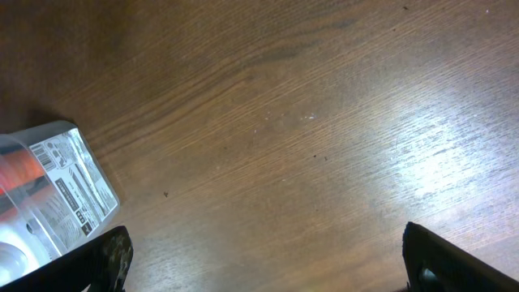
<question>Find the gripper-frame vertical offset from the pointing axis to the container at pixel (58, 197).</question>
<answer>0.054 meters down</answer>
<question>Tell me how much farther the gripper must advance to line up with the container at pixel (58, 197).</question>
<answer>0.100 meters</answer>
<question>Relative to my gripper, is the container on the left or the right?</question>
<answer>left</answer>
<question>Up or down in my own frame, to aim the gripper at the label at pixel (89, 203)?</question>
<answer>down</answer>
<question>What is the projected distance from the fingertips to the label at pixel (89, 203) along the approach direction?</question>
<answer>0.119 meters</answer>
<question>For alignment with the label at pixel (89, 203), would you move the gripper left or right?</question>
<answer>left</answer>
